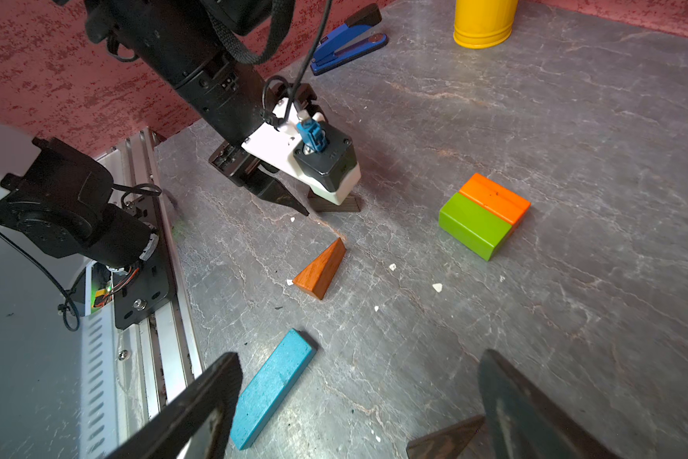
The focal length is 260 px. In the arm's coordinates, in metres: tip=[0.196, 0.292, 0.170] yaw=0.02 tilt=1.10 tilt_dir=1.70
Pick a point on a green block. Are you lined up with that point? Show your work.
Green block: pixel (467, 221)
Spot straight below the gripper: (398, 400)
Error right in the image ~ 0.083 m
Error up in the image ~ 0.133 m
Image right, in the arm's axes = (cos(yaw), sin(yaw)) = (cos(0.02), sin(0.02)) = (1.000, 0.020)
Image up, in the arm's axes = (-sin(yaw), cos(yaw)) = (-0.020, 1.000)
Move = error right * image right + error up * image up = 0.083 * (1.000, 0.020) + 0.133 * (-0.020, 1.000) = (0.080, 0.135) m
New position = tip + move = (0.196, 0.292) + (0.080, 0.135) = (0.276, 0.427) m
Distance to move = sqrt(0.080**2 + 0.135**2) = 0.157 m
Lined up (within 0.02 m)? 0.157 >= 0.02, so no
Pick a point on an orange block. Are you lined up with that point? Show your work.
Orange block: pixel (496, 198)
Spot straight below the gripper: (398, 400)
Error right in the image ~ 0.114 m
Error up in the image ~ 0.154 m
Image right, in the arm's axes = (cos(yaw), sin(yaw)) = (cos(0.02), sin(0.02)) = (1.000, 0.020)
Image up, in the arm's axes = (-sin(yaw), cos(yaw)) = (-0.020, 1.000)
Move = error right * image right + error up * image up = 0.114 * (1.000, 0.020) + 0.154 * (-0.020, 1.000) = (0.111, 0.156) m
New position = tip + move = (0.196, 0.292) + (0.111, 0.156) = (0.307, 0.448) m
Distance to move = sqrt(0.111**2 + 0.156**2) = 0.191 m
Lined up (within 0.02 m)? 0.191 >= 0.02, so no
